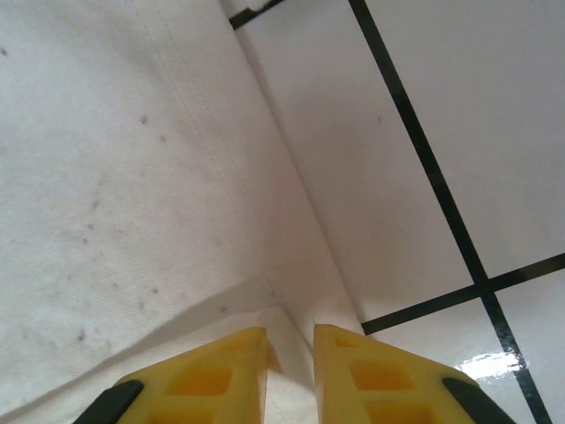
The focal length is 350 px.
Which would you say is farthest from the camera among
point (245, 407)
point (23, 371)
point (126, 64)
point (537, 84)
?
point (23, 371)

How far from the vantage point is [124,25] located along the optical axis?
0.358ft

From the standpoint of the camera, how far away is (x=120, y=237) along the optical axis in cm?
11.8

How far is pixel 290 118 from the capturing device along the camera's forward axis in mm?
102

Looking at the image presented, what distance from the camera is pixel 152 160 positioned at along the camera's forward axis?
113mm

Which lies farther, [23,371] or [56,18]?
[23,371]

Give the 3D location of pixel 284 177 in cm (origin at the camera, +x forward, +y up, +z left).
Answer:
(10.5, 1.2, -0.1)

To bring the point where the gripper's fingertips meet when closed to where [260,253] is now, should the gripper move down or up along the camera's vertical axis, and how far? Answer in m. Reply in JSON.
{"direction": "up", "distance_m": 0.022}

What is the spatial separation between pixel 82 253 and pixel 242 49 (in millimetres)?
88

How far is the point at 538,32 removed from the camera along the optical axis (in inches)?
3.45

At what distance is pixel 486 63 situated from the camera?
0.297 ft

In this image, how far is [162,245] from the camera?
0.115 m

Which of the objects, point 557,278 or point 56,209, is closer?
point 557,278

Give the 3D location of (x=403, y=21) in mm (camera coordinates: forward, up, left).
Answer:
(93, 52, -33)

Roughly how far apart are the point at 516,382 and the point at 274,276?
7.6 cm

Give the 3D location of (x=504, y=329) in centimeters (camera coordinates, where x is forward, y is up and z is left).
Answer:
(9.8, -3.2, -6.3)

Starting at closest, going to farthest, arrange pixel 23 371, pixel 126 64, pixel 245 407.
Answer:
pixel 245 407 < pixel 126 64 < pixel 23 371

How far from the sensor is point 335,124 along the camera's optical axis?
0.329 feet

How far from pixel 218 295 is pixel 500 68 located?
10.4cm

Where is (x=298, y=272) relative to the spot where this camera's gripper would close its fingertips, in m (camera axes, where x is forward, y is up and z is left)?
(0.014, 0.017, -0.003)

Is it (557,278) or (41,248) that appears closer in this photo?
(557,278)

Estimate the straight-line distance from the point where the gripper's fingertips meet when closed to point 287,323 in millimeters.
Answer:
17

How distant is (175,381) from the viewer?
66mm

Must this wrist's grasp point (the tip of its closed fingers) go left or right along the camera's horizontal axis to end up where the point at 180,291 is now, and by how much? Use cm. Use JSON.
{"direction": "left", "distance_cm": 3.6}

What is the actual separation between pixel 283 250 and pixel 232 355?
1.60 inches

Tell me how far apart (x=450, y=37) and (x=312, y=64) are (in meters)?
0.037
